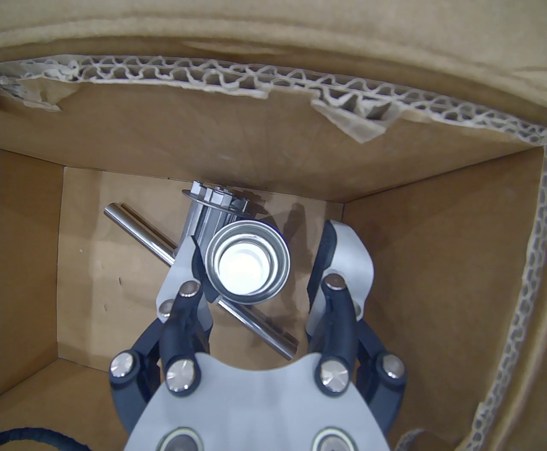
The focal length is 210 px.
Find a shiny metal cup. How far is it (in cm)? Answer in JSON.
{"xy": [248, 257], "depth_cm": 9.7}
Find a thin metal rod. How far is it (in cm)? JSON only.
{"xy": [160, 246], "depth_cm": 19.3}
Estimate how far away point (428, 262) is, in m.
0.083
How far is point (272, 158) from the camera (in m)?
0.097
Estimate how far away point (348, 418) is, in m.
0.048
